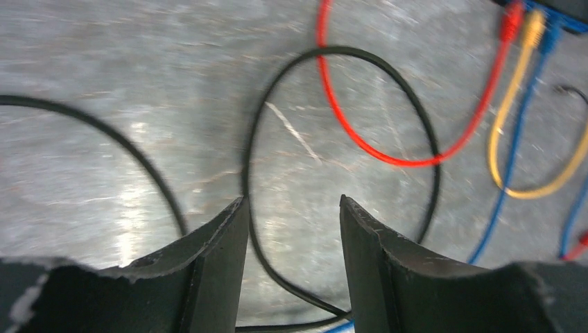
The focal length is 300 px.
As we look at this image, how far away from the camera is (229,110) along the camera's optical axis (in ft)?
0.745

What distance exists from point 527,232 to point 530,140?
113 millimetres

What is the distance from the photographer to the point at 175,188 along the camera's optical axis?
22.5 centimetres

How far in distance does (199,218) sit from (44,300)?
0.687 ft

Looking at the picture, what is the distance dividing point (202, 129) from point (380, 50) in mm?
164

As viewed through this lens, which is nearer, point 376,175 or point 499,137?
point 376,175

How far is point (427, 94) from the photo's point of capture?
0.281 metres

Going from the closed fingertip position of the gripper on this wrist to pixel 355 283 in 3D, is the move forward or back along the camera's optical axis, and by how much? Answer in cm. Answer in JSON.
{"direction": "back", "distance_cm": 4.1}

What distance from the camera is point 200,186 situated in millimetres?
230

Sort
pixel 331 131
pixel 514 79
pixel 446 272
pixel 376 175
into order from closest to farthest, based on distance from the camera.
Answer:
pixel 446 272 < pixel 331 131 < pixel 376 175 < pixel 514 79

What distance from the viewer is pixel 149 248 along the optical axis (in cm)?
22.6

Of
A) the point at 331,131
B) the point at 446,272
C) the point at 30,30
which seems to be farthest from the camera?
the point at 331,131

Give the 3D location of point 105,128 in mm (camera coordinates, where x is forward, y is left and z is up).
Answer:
(202, 131, 27)

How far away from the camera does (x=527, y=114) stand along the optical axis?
328 mm

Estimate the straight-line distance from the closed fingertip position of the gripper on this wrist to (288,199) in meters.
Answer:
0.107

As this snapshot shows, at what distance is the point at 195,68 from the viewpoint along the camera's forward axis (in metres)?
0.215

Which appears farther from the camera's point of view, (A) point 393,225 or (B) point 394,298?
(A) point 393,225

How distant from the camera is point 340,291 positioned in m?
0.289

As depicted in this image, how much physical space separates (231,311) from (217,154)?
14.4 centimetres

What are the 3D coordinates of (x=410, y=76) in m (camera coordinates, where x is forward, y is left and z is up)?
(0.272, -0.102, 0.083)

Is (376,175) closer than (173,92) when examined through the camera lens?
No

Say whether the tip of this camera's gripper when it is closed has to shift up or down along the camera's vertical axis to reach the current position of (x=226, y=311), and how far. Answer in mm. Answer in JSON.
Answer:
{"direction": "down", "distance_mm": 29}

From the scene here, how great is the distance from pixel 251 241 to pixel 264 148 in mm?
78

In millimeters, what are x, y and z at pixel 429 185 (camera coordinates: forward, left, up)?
(301, -131, -18)

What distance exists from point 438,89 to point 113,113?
0.274 meters

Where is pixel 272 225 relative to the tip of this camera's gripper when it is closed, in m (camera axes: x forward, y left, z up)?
(0.105, 0.020, -0.030)

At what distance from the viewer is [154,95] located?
0.210 m
